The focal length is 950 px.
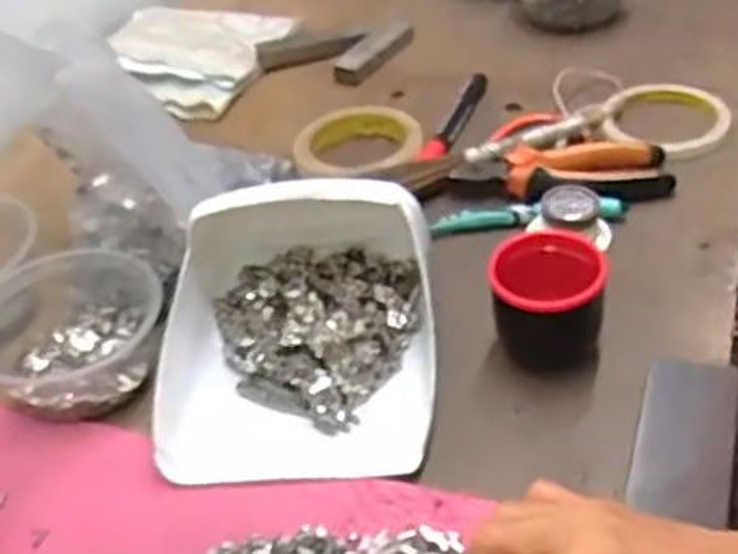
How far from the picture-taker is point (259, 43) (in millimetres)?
875

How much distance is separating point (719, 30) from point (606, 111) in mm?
193

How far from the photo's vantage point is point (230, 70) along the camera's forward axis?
0.84 meters

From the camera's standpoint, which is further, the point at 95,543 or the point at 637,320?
the point at 637,320

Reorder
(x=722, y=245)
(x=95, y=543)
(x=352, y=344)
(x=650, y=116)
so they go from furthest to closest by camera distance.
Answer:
(x=650, y=116) → (x=722, y=245) → (x=352, y=344) → (x=95, y=543)

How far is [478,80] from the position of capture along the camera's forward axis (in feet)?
2.60

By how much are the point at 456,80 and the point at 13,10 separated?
382mm

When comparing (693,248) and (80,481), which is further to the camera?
(693,248)

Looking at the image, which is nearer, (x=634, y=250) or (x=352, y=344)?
(x=352, y=344)

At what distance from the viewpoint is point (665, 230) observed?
62.4 centimetres

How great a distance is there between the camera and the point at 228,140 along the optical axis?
2.558 ft

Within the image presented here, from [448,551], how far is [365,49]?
1.700 ft

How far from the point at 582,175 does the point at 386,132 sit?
0.17 m

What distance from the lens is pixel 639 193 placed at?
0.64 metres

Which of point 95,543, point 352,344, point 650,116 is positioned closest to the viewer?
point 95,543

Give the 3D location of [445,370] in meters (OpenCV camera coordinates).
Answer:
(0.044, 0.054, 0.546)

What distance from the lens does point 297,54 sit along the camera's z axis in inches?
34.11

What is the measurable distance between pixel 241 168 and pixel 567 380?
0.914ft

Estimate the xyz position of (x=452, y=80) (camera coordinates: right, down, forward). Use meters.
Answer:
(0.072, -0.170, 0.818)

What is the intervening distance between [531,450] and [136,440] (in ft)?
0.72

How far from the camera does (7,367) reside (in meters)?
0.59

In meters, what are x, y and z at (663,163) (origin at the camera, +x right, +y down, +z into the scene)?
(0.213, -0.082, 0.675)

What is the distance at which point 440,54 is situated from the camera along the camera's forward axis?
0.85 m
